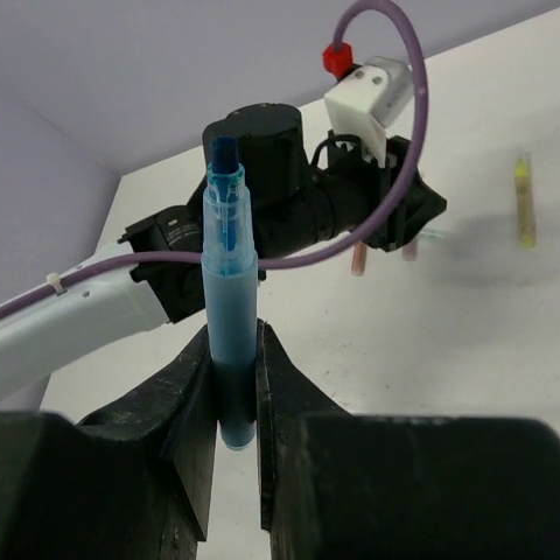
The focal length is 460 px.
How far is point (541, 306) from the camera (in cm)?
41.4
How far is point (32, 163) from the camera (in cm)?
93.0
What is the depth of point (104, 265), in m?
0.32
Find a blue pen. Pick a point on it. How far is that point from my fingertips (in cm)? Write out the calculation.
Where the fingertips would meet: at (238, 334), depth ≈ 14.9 cm
Blue pen: at (228, 259), depth ≈ 9.4 cm
Forward = object depth − fingertip depth = 9.4 − 14.9 = -5.5 cm
Right of the fingertips ≈ 0.0 cm
Down from the fingertips ≈ -2.2 cm
Distance = √(forward² + right² + down²) = √((-5.5)² + 0.0² + (-2.2)²) = 5.9 cm
